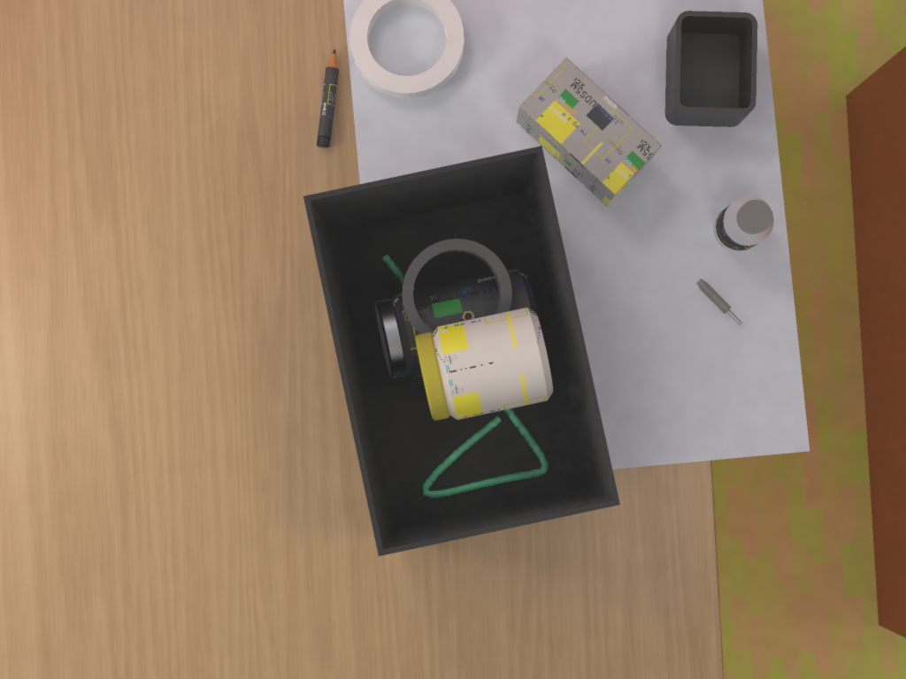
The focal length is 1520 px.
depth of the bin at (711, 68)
Around 4.8 feet.
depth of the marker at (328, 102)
Around 4.8 feet.
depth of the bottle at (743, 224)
Around 4.5 feet.
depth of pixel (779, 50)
Around 7.3 feet.
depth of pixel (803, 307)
Around 7.2 feet.
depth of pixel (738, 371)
Around 4.8 feet.
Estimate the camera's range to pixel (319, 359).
Around 4.8 feet.
